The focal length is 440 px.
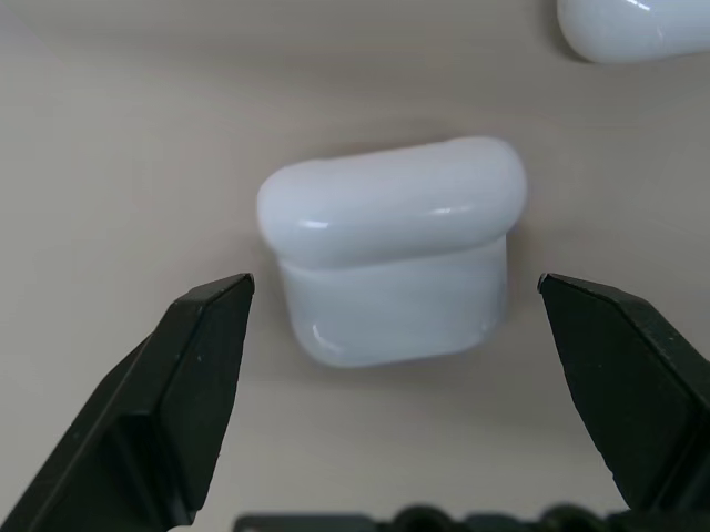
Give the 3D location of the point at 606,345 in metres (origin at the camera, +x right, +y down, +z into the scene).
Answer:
(0.044, 0.014, 0.076)

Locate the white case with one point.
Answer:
(394,245)

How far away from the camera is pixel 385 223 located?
0.080m

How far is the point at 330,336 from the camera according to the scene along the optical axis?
9.4 cm

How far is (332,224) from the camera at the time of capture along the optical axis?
0.262 ft

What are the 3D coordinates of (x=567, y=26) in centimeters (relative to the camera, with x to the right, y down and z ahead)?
(4.0, -4.6, 8.0)

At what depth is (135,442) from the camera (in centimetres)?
6.0

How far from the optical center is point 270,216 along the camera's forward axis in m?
0.081

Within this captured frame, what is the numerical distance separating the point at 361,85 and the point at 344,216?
29mm

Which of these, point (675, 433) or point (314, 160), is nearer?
point (675, 433)

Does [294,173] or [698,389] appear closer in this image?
[698,389]

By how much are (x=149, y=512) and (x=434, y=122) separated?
85mm

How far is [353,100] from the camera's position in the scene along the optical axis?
8.9 cm

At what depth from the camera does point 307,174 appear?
83 mm

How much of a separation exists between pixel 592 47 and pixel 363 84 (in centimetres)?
4.3

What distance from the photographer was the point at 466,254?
90 millimetres

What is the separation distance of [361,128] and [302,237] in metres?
0.027
